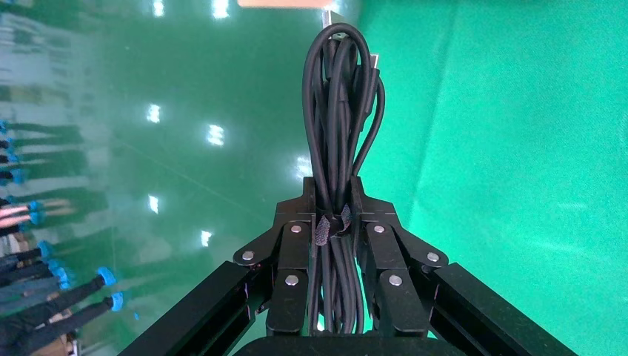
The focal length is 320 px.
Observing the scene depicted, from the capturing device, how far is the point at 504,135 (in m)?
0.30

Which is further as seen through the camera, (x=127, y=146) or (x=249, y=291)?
(x=127, y=146)

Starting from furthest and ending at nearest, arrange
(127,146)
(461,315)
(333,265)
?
(127,146) → (333,265) → (461,315)

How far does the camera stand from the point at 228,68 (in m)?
0.50

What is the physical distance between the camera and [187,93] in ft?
1.88

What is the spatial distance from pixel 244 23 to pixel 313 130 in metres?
0.39

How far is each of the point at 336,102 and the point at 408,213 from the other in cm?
26.0

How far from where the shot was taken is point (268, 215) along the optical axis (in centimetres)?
51.0

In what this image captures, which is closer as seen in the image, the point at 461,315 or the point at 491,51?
the point at 461,315

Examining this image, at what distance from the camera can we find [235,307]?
9.7 cm

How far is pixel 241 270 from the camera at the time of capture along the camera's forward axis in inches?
3.97

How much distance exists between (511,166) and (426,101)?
0.340ft

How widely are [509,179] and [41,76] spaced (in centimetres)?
129.7

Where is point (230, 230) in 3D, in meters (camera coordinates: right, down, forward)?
(-0.151, 0.087, 0.577)

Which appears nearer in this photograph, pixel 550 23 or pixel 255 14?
pixel 550 23

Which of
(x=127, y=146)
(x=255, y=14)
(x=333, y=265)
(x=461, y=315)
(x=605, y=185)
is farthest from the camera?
(x=127, y=146)

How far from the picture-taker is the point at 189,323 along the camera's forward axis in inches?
3.18

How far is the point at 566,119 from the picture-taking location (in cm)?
27.1

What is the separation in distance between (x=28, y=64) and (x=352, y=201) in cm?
138.1

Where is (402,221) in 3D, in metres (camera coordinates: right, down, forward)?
(0.104, 0.047, 0.380)

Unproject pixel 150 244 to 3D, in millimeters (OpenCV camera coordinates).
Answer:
(-399, 152, 779)

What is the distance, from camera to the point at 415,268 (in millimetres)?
108

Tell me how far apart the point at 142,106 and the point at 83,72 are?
295 mm
